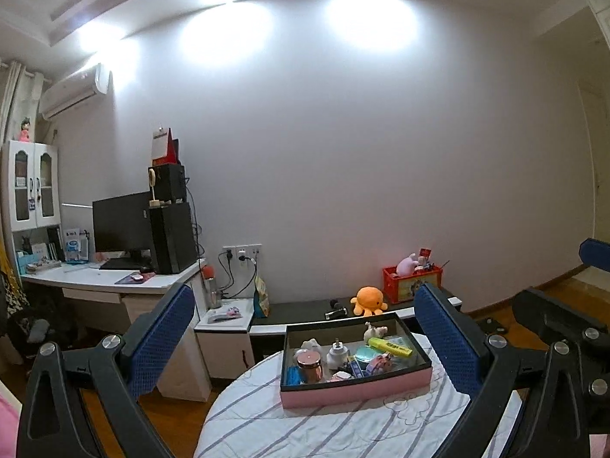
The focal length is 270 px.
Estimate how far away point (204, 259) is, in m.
1.545
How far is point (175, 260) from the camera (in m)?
1.256
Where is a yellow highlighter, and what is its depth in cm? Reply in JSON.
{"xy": [381, 345], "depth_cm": 48.0}
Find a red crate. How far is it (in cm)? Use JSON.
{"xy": [398, 288], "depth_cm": 136.2}
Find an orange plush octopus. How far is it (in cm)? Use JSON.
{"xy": [369, 302], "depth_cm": 128.5}
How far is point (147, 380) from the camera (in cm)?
6.7
